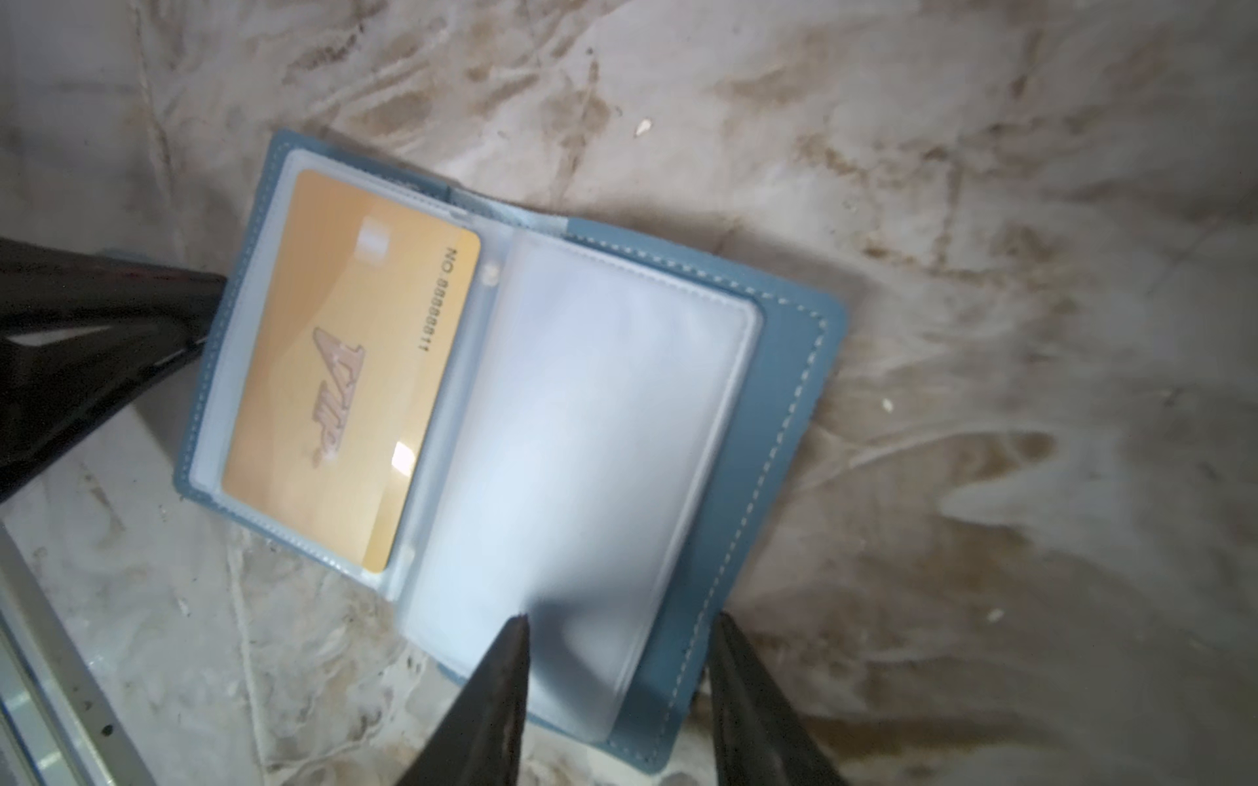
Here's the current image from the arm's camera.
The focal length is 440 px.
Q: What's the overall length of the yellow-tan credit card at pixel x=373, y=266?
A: about 3.3 inches
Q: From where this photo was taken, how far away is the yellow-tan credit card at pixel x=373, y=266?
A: about 4.3 inches
